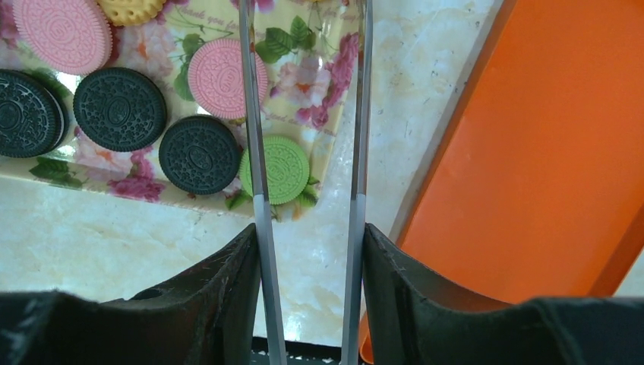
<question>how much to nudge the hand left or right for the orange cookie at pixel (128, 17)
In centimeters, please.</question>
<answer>left 9.5</answer>
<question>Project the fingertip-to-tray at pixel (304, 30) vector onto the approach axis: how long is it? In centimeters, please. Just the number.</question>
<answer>11.4</answer>
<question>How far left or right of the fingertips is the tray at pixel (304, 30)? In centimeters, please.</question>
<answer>left 0.6</answer>
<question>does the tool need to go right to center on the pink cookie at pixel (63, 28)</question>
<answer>no</answer>
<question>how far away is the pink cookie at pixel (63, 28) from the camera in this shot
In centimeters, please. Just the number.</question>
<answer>16.2</answer>
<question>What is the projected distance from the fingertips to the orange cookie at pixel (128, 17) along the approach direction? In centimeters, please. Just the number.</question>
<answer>9.3</answer>
